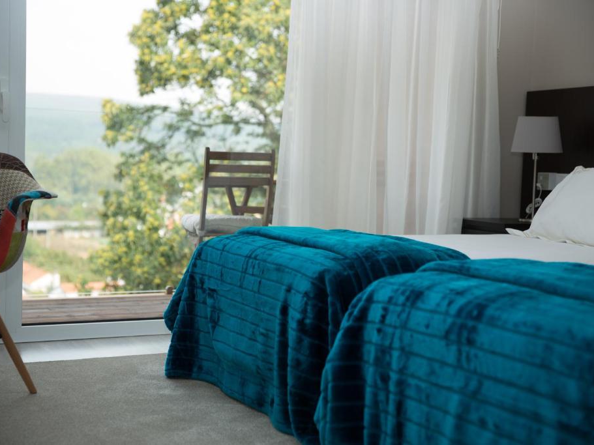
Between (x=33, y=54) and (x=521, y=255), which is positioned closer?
(x=521, y=255)

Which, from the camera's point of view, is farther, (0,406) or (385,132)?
(385,132)

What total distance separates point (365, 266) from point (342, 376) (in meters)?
0.48

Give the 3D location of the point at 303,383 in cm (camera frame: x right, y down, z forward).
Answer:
(2, 47, 217)

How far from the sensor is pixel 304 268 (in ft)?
7.48

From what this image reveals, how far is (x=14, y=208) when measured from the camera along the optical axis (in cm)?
248

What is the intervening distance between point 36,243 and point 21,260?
0.42 feet

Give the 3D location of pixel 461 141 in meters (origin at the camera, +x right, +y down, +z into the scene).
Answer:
(1.00, -0.49, 4.49)

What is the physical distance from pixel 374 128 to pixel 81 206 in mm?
1689

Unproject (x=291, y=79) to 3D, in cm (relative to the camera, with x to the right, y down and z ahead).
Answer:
(-3, -79, 409)

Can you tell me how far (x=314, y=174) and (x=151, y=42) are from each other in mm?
1129

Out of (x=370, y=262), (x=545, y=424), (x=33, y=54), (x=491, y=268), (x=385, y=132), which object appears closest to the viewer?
(x=545, y=424)

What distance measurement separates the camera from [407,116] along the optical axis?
4.36 meters

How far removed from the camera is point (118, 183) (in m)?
3.85

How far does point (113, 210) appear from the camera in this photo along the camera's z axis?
3.85 metres

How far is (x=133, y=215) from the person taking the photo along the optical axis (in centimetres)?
390

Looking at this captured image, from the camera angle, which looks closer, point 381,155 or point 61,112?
point 61,112

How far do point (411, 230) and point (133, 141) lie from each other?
1.73 meters

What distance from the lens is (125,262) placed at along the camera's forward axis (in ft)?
12.8

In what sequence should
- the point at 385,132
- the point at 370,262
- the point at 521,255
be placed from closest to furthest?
the point at 370,262
the point at 521,255
the point at 385,132

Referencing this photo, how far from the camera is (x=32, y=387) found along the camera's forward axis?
8.89 ft

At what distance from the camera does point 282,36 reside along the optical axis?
4152mm

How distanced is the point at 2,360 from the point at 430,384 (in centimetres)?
222
